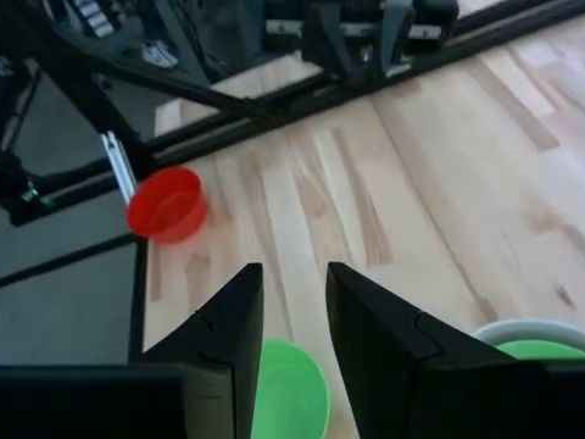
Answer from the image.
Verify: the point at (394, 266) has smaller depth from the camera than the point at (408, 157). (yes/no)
Yes
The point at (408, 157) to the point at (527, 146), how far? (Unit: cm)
Looks like 13.2 cm.
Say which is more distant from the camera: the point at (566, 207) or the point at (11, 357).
The point at (11, 357), it's more distant.
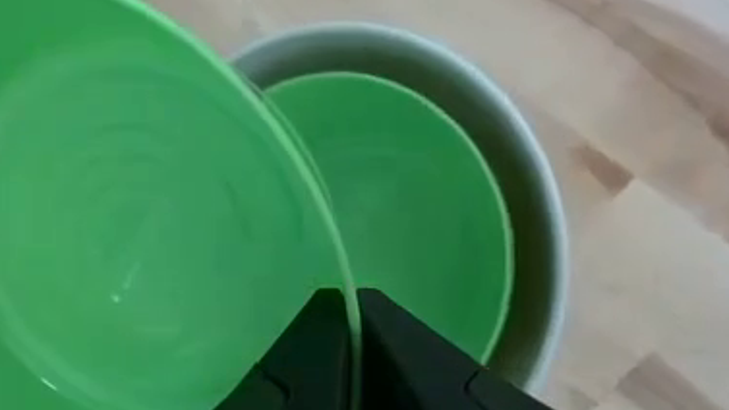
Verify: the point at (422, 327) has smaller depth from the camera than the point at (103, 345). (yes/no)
Yes
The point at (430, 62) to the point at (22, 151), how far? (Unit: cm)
Looks like 11.4 cm.
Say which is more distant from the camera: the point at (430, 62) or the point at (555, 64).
The point at (555, 64), it's more distant.
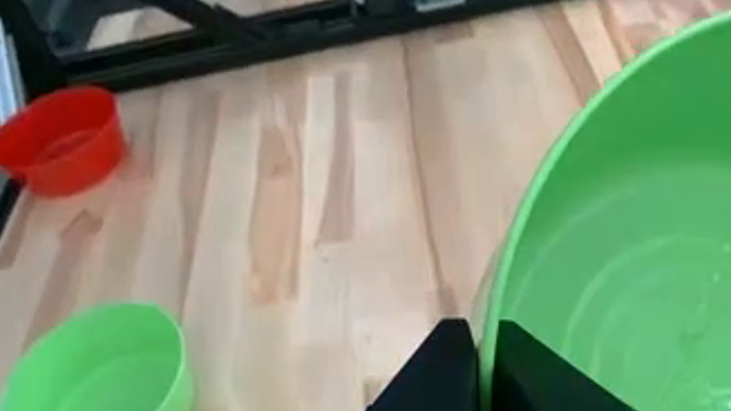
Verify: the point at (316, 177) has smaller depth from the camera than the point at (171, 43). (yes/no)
Yes
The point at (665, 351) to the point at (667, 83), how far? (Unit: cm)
Looks like 5.5 cm.
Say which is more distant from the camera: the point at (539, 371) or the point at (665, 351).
The point at (665, 351), it's more distant.
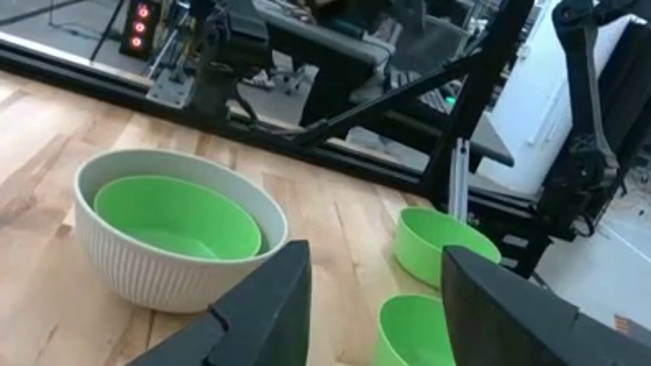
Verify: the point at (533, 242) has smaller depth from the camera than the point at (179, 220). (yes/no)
No
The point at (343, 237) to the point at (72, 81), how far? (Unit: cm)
Looks like 41.0 cm.
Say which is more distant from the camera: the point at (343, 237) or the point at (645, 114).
The point at (645, 114), it's more distant.
